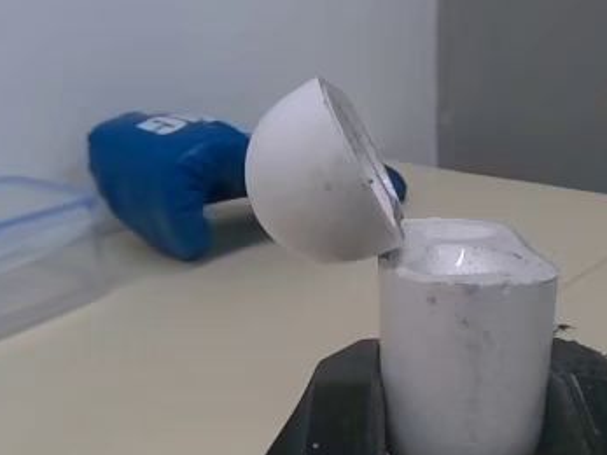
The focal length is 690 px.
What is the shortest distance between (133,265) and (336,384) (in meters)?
0.511

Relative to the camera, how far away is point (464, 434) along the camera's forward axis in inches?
2.80

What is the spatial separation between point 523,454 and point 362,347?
0.024 meters

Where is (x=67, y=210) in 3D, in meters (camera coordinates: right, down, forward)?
(-0.159, -0.009, 0.490)

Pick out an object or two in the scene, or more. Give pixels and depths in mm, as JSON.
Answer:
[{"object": "case", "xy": [464, 408], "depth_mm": 70}]

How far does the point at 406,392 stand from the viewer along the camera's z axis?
7.4 cm

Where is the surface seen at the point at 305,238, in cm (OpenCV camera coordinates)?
(0.0, 0.1, 7.8)

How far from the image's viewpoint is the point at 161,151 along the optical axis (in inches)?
20.93

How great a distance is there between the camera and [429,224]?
82 millimetres

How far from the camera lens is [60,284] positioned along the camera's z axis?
486 mm

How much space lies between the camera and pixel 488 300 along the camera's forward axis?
0.221ft

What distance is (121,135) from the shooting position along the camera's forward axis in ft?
1.868

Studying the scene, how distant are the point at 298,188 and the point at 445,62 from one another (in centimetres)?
87.7

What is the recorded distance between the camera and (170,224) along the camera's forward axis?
52.9cm
